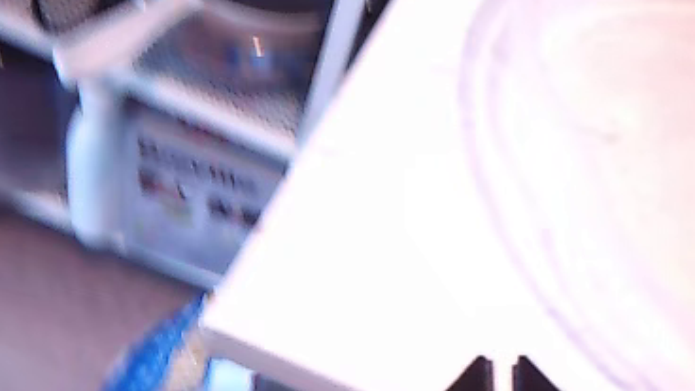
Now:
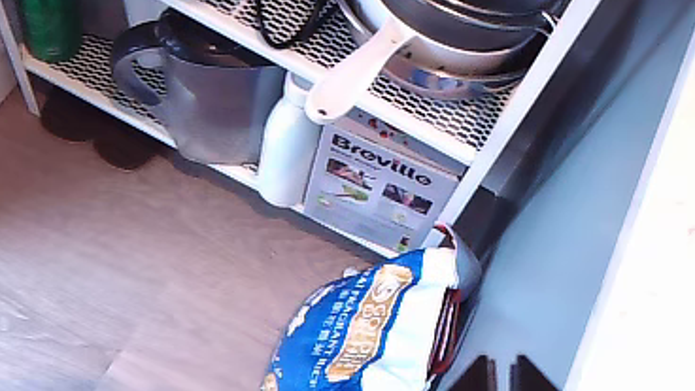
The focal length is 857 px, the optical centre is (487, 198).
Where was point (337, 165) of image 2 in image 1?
[149, 178]
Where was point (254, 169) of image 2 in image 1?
[63, 196]
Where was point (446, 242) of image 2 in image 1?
hidden
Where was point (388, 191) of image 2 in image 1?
[211, 204]
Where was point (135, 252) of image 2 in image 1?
out of view
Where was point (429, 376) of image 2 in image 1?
out of view
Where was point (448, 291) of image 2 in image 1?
hidden
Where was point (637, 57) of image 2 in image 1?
hidden
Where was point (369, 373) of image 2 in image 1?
out of view
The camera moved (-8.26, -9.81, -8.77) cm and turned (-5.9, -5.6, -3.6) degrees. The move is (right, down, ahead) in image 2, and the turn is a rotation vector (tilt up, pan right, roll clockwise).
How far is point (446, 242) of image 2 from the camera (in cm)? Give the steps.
Same point in image 1: hidden, so can't triangulate
Estimated depth ≈ 106.8 cm
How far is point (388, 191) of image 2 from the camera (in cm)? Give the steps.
Same point in image 1: (211, 204)
Lens distortion: small
Corrected for the turn = (211, 204) rotated by (5.9, 5.6, 3.6) degrees = (303, 102)
Disparity in y = 102 − 191 = -89 px
Pixels from centre = 102 − 198 = -96 px
Depth = (focal length × move down − pixels from centre × move ahead) / disparity = (857 × (-9.81) − (-96) × (-8.77)) / (-89) = (-8407.17 − 841.92) / (-89) = -9249.09 / (-89) = 103.9 cm
